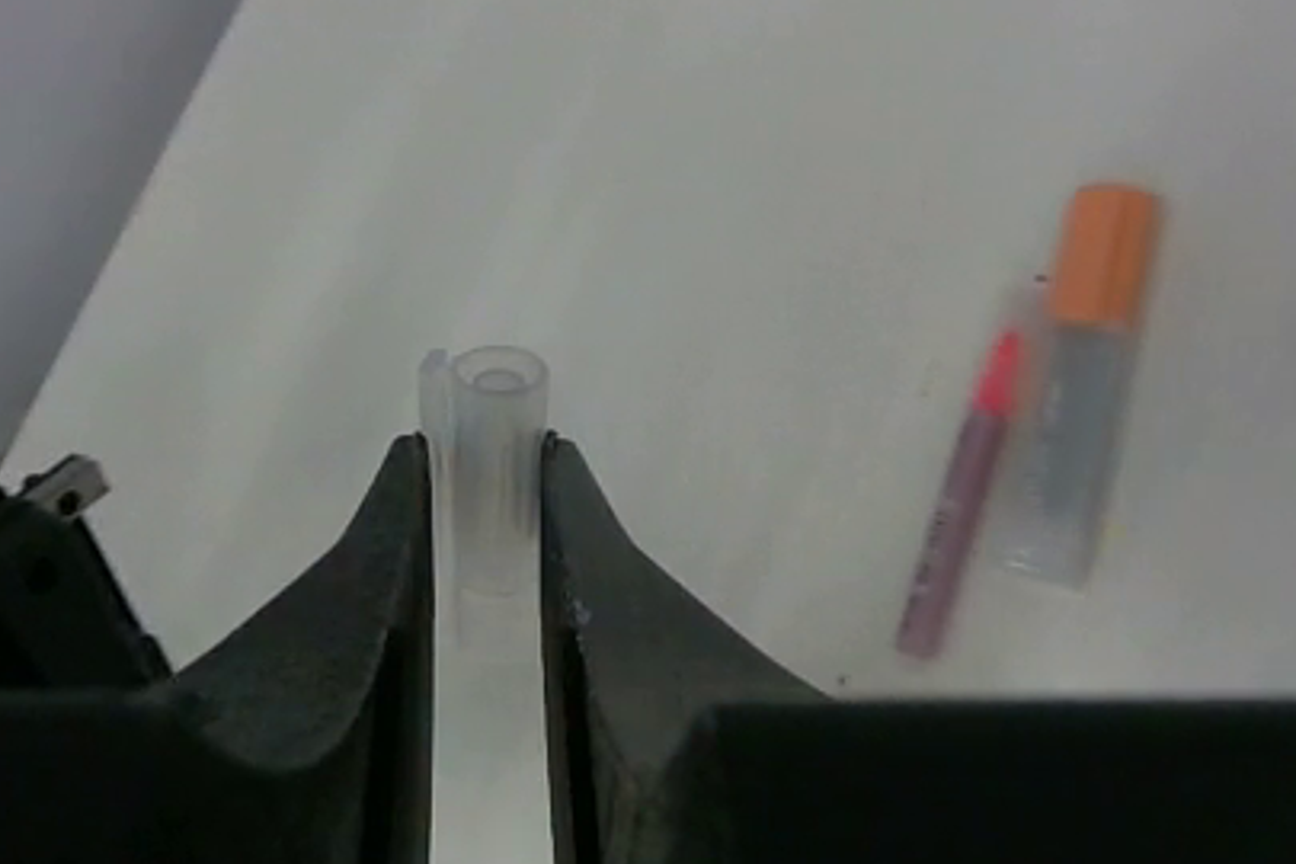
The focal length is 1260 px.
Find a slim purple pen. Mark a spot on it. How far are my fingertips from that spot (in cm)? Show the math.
Where the fingertips would meet: pixel (489, 472), depth ≈ 14.9 cm
Slim purple pen: pixel (971, 472), depth ≈ 36.6 cm
Ahead = object depth - fingertip depth = 36.6 - 14.9 = 21.7 cm
Right of the fingertips ≈ 13.8 cm
Down from the fingertips ≈ 3.0 cm
Straight-line distance = √(ahead² + right² + down²) = √(21.7² + 13.8² + 3.0²) = 25.9 cm
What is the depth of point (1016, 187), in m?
0.397
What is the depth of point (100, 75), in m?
0.789
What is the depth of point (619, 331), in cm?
48.4
